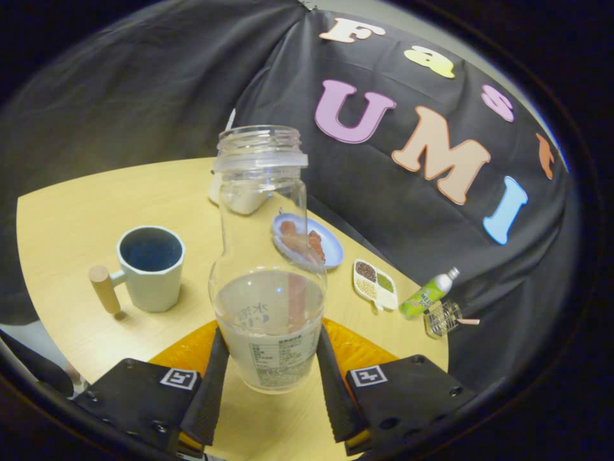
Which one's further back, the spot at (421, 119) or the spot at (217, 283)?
the spot at (421, 119)
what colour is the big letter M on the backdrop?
Peach / light orange
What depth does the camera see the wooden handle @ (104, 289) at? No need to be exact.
11 centimeters
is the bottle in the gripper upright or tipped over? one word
Upright
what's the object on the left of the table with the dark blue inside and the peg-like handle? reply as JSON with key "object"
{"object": "mug"}
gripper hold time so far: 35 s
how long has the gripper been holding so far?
The gripper has been holding for 35 s so far.
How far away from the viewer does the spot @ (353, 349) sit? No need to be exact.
10 centimeters
